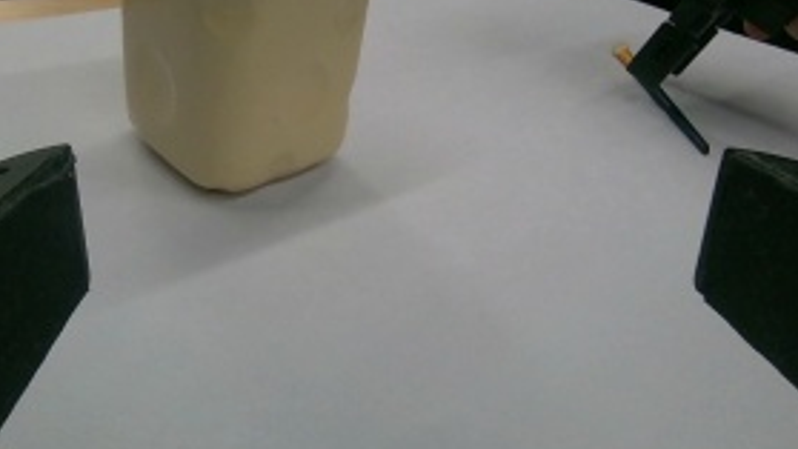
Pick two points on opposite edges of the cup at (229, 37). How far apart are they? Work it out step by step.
Real size ≈ 9.9 cm
Endpoints: (124, 37), (361, 37)
Apparent size = 361 - 124 = 237 px
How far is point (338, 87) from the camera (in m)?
0.268
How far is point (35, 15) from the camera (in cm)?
46.4
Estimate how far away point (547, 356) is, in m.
0.214
